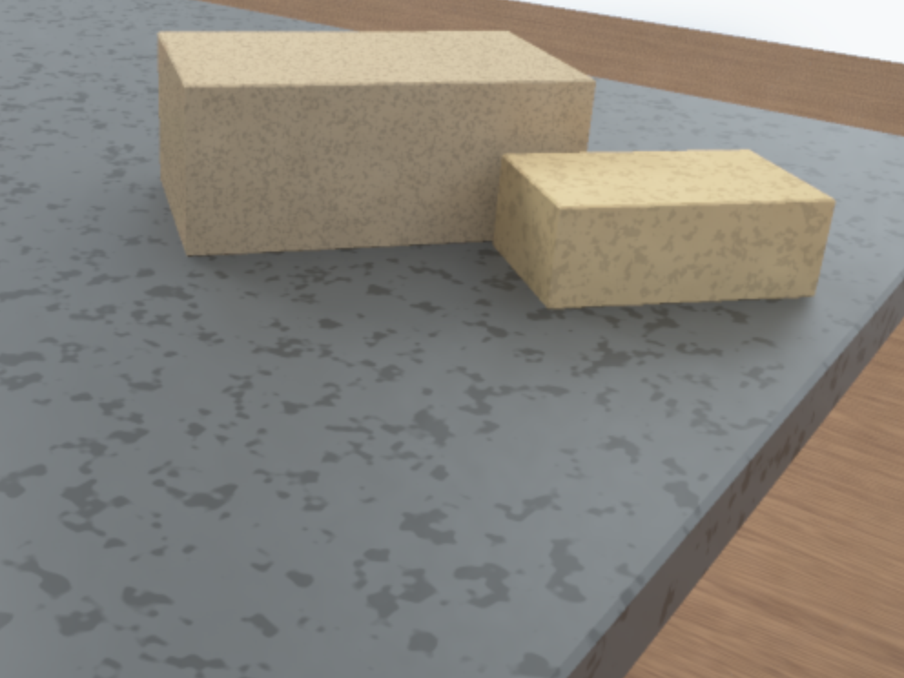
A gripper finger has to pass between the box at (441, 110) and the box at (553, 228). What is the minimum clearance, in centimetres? 0.5
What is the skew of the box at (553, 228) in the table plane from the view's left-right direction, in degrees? 16
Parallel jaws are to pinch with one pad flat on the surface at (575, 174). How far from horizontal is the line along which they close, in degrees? 90
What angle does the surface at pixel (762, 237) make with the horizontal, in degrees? 90
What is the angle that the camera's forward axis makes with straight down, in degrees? 65
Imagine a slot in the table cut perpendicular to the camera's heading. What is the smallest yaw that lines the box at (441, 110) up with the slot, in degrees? 19
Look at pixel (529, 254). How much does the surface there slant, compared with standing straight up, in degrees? 0
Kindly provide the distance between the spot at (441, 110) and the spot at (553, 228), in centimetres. 7.2
